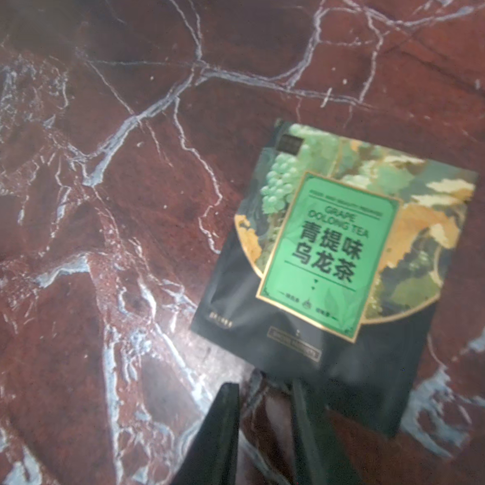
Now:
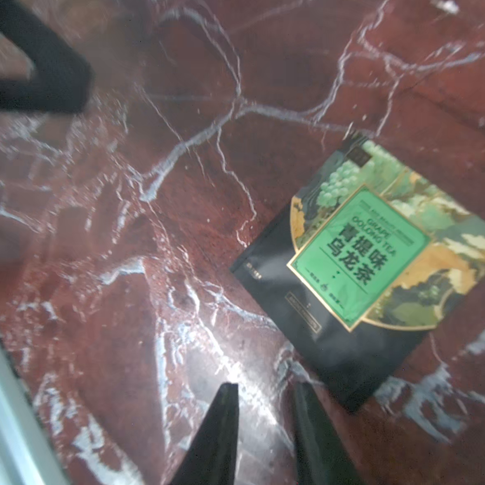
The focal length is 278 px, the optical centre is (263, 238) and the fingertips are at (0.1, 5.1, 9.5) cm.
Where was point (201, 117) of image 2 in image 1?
[155, 85]
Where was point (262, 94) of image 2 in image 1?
[226, 57]
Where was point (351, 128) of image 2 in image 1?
[331, 95]
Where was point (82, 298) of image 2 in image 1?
[15, 305]
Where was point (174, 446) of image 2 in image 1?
[127, 480]
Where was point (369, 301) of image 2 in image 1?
[361, 299]
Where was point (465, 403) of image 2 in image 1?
[469, 410]
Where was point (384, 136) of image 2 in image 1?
[368, 103]
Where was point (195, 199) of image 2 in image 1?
[149, 182]
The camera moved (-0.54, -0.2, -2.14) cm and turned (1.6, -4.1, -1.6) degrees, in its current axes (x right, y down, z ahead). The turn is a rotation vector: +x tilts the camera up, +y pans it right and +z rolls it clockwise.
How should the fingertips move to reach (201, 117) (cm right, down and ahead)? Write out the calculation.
Match in image 1: (155, 85)
Lens distortion: small
Without the rotation = (155, 85) rotated by (-1.6, 4.1, 1.6) degrees = (183, 96)
Shift in y = 96 − 117 = -21 px
Pixels from centre = 96 − 238 = -142 px
Depth = (focal length × move down − pixels from centre × move ahead) / shift = (278 × (-0.2) − (-142) × (-2.14)) / (-21) = (-55.6 − 303.88) / (-21) = -359.48 / (-21) = 17.1 cm
Right of the camera ≈ -3.8 cm
Down from the camera ≈ -6.9 cm
Offset = (right, down, depth) − fingertips = (-3.8, -6.9, 17.1) − (0.1, 5.1, 9.5) = (-3.9, -12.0, 7.6) cm
Would the fingertips close on that exact spot? no
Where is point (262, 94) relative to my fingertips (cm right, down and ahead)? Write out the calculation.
Match in image 1: (226, 57)
Lens distortion: small
Without the rotation = (226, 57) rotated by (-1.6, 4.1, 1.6) degrees = (251, 68)
Shift in y = 68 − 94 = -26 px
Pixels from centre = 68 − 238 = -170 px
Depth = (focal length × move down − pixels from centre × move ahead) / shift = (278 × (-0.2) − (-170) × (-2.14)) / (-26) = (-55.6 − 363.8) / (-26) = -419.4 / (-26) = 16.1 cm
Right of the camera ≈ 0.0 cm
Down from the camera ≈ -7.8 cm
Offset = (right, down, depth) − fingertips = (0.0, -7.8, 16.1) − (0.1, 5.1, 9.5) = (-0.1, -12.9, 6.6) cm
Would the fingertips close on that exact spot? no
